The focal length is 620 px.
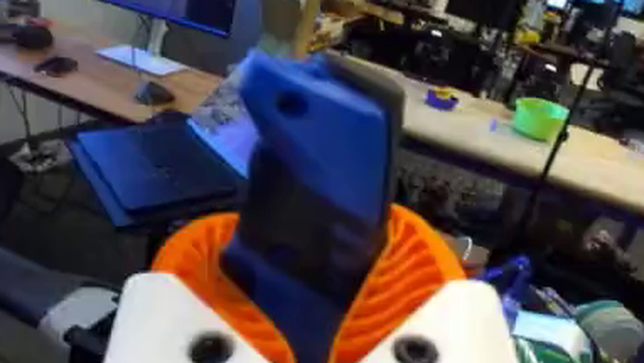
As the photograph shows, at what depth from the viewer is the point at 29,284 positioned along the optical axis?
1.357 feet

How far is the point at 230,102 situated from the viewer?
1315 millimetres

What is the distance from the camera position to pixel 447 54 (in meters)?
2.885

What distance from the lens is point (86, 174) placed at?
3.494ft

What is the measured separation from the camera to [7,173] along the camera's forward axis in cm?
177.6

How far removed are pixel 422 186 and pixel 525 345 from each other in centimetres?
229.3

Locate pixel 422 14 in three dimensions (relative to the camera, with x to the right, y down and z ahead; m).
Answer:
(0.607, -1.019, 3.782)

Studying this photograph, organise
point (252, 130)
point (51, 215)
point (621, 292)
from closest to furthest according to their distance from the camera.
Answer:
point (252, 130), point (621, 292), point (51, 215)

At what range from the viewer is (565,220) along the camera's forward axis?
2477mm

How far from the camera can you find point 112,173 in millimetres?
1052

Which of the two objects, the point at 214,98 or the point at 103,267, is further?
the point at 103,267

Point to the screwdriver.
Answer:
(321, 186)

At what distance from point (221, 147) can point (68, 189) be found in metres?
1.806

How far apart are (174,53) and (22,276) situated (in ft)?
7.103

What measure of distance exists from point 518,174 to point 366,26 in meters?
2.713

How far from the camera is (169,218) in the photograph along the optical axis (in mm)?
998

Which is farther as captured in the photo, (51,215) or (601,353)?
(51,215)

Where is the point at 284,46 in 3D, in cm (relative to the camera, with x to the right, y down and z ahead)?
(-15.0, -52.9, 240.9)
